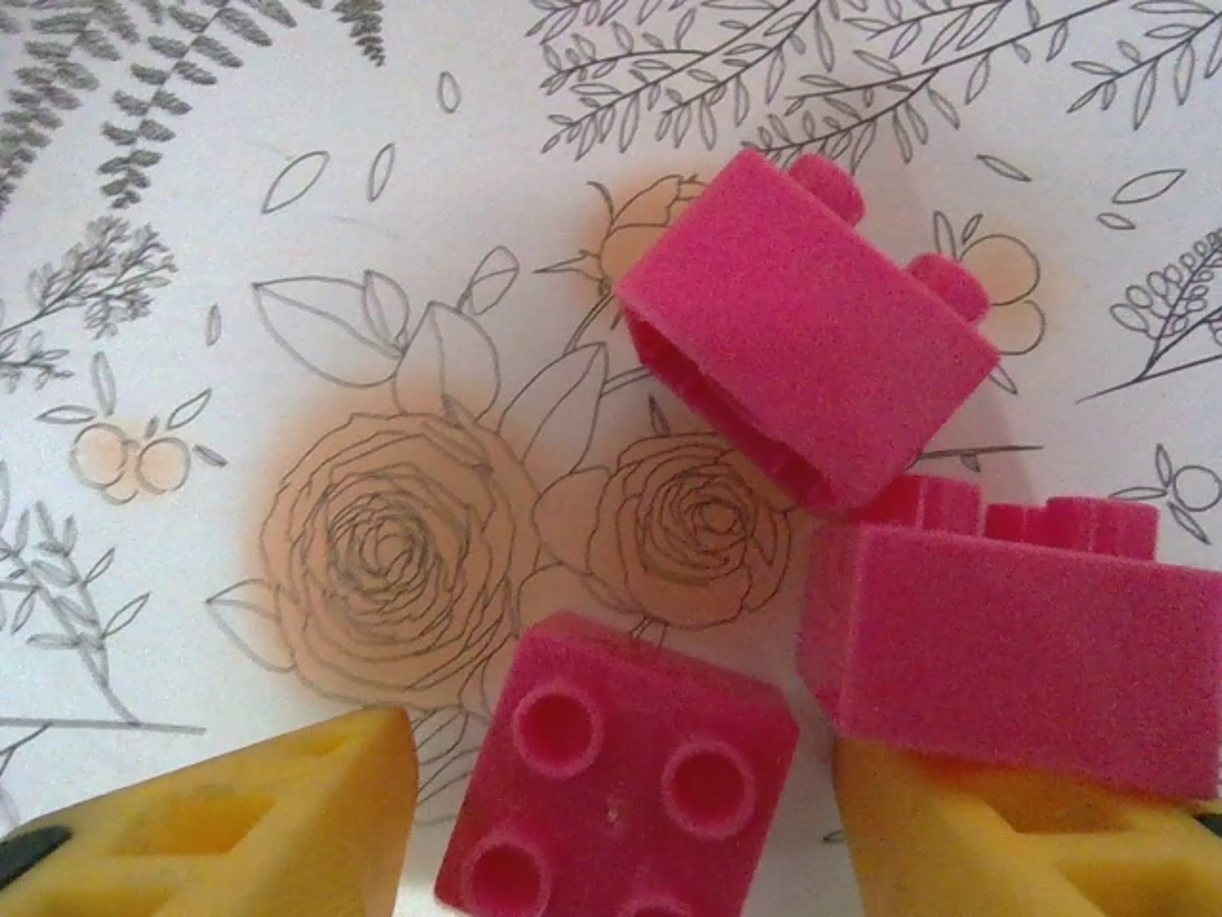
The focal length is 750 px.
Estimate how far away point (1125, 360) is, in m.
0.10
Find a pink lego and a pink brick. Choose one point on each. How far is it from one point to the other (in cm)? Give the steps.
Pink lego: at (634, 763), depth: about 7.5 cm
Pink brick: at (1037, 644), depth: about 6.6 cm
Offset in the image plane: about 3.8 cm
Depth offset = 7.5 - 6.6 = 0.9 cm
Distance = sqrt(offset in the image plane^2 + depth offset^2) = sqrt(3.8^2 + 0.9^2) = 3.9 cm
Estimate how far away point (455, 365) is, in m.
0.10
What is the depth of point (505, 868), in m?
0.08
